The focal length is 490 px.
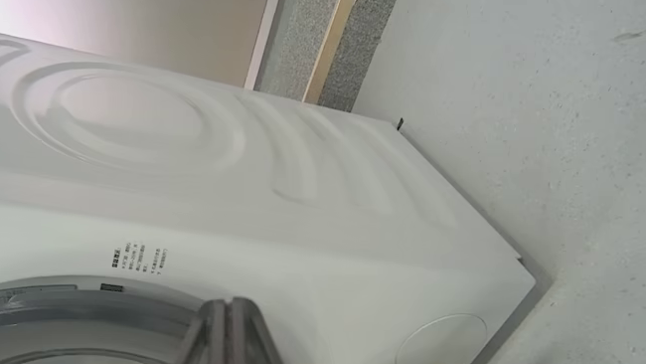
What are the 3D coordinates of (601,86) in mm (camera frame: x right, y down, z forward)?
(303, -103, 613)

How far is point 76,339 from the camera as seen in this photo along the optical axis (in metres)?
0.416

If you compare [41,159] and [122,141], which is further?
[122,141]

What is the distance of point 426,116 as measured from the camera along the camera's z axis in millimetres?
892

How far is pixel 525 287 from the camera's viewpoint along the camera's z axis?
586 mm

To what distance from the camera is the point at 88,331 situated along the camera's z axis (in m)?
0.407

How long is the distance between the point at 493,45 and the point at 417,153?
0.183 metres

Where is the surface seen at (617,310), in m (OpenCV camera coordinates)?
(0.289, 0.130, 0.528)

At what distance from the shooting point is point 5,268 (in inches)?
15.09

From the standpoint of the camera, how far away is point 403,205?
0.628 metres

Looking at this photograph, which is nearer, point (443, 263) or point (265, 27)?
point (443, 263)

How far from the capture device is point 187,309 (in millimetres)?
434

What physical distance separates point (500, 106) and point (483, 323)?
1.015ft

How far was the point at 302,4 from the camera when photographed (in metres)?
1.151

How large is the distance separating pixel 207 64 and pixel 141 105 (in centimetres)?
74.6

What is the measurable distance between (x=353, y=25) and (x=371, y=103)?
161 mm

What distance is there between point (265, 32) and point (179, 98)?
0.671 m

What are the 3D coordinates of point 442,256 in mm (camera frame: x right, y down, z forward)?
(124, 80, 547)

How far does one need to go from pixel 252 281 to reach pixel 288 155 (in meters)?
0.213

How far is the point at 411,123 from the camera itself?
92.3 cm

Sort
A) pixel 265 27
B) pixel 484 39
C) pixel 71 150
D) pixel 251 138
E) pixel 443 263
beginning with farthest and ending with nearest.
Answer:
pixel 265 27, pixel 484 39, pixel 251 138, pixel 443 263, pixel 71 150

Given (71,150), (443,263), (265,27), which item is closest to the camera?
(71,150)
